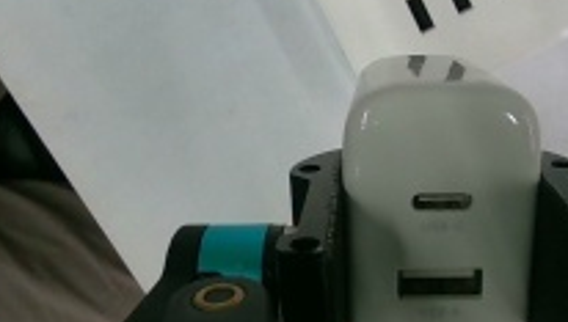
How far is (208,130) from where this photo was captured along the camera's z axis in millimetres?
254

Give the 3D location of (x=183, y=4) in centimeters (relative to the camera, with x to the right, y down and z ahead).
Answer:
(-3.8, -6.1, 24.5)

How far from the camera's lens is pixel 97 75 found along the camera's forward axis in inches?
10.14

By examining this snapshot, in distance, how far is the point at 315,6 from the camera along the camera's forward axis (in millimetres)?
235

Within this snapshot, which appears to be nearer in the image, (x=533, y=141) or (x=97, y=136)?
(x=533, y=141)

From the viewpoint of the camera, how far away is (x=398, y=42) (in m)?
0.204

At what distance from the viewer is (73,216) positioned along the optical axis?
18.07 inches

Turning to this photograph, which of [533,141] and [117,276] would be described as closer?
[533,141]

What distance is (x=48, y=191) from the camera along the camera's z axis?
485 millimetres

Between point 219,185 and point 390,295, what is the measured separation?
164mm

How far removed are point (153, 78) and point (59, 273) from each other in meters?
0.235

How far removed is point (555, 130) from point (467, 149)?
0.157 meters

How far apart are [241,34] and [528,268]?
0.558ft

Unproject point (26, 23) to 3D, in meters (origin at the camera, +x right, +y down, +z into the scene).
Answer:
(-0.100, -0.054, 0.258)

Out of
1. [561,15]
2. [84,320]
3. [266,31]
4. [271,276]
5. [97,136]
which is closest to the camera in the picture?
[271,276]

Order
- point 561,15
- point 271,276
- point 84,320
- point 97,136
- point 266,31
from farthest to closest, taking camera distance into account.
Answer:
1. point 84,320
2. point 97,136
3. point 266,31
4. point 561,15
5. point 271,276

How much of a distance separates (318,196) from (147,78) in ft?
0.564

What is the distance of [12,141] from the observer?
0.548 m

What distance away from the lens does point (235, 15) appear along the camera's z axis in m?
0.242

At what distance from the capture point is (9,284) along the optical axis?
0.433 meters

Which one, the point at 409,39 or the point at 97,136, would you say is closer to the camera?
the point at 409,39

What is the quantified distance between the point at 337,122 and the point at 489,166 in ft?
0.499

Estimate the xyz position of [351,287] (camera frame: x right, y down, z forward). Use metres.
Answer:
(0.012, 0.023, 0.105)
